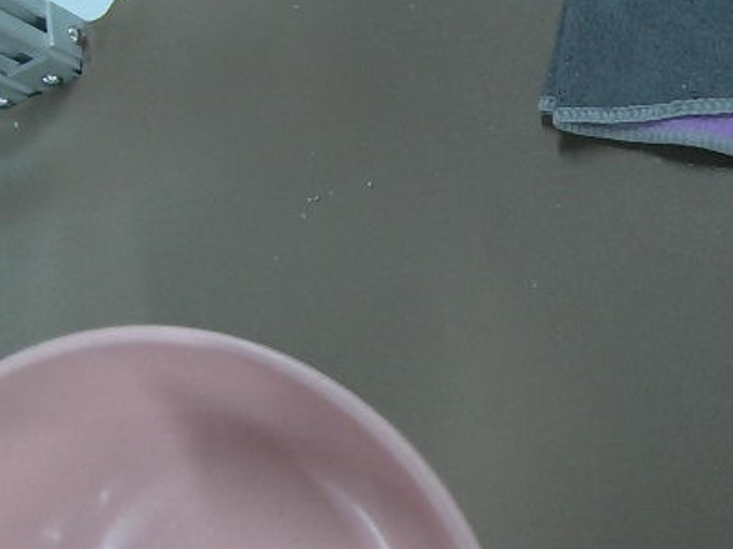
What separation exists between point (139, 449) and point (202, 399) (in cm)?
1.9

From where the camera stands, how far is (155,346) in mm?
179

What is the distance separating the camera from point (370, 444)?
18.7 centimetres

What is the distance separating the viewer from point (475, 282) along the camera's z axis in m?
0.328

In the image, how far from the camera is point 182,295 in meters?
0.392

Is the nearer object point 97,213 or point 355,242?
point 355,242

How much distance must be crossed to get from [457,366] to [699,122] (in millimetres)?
128

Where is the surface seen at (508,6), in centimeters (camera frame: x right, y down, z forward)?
(5.8, -11.1, 33.9)

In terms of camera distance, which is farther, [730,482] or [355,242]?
[355,242]

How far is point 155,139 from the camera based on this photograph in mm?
413

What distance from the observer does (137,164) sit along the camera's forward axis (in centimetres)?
41.6

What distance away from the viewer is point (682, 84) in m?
0.293

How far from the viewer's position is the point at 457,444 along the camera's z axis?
1.056 ft

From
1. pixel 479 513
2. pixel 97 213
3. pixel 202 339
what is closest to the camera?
pixel 202 339

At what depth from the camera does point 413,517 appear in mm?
186

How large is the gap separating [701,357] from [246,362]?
176mm

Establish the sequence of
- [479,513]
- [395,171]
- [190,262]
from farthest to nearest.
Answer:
1. [190,262]
2. [395,171]
3. [479,513]

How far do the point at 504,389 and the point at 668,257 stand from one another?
7.8cm

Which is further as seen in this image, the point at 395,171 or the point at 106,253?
the point at 106,253

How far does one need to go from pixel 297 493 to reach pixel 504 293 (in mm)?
153

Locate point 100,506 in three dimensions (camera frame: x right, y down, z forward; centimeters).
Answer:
(-5.8, 5.1, 19.5)

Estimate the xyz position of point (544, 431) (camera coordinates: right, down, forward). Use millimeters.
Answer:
(65, 58, 307)
